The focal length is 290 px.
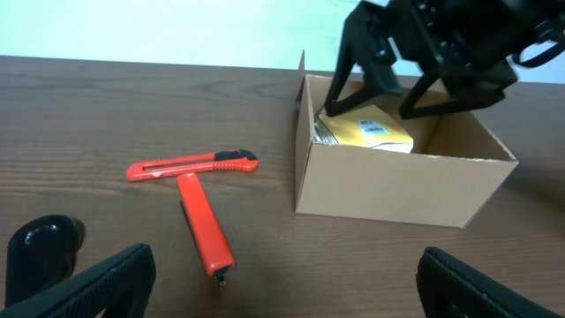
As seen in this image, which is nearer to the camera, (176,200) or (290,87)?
(176,200)

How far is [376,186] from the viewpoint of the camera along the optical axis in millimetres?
281

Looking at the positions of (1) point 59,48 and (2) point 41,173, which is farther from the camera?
(1) point 59,48

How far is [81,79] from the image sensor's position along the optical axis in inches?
19.03

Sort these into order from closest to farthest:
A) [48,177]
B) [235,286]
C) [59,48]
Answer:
1. [235,286]
2. [48,177]
3. [59,48]

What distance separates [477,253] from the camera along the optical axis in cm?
29.3

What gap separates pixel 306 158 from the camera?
0.27m

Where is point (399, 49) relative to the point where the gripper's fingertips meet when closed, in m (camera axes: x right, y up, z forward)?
(0.076, 0.106, 0.092)

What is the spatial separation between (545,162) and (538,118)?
17.6 cm

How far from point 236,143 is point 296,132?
0.09 m

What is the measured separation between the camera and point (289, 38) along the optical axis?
1.900ft

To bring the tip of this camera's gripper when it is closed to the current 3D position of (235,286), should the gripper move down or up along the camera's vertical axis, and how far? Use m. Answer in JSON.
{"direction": "down", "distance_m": 0.073}

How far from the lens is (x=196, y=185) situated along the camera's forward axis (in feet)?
0.88

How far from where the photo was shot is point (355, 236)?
29.4cm

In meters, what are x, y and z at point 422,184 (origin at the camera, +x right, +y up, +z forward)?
(0.134, -0.024, 0.279)

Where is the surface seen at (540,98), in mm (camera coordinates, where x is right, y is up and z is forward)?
(578, 138, 641)

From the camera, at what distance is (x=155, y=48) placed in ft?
1.83

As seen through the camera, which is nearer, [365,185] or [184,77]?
[365,185]

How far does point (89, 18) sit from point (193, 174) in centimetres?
44.4

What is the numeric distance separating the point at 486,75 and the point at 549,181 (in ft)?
1.07

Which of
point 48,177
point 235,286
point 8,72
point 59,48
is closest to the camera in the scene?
point 235,286

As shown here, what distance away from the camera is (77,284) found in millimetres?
65

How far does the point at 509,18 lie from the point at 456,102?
84 millimetres

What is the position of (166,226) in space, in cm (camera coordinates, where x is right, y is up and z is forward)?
(-11.5, -6.5, 27.8)

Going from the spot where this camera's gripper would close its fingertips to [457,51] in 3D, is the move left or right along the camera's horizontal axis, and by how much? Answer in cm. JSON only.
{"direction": "right", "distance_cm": 11.0}

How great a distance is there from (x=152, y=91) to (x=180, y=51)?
0.444 feet

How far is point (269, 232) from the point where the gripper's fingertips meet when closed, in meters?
0.20
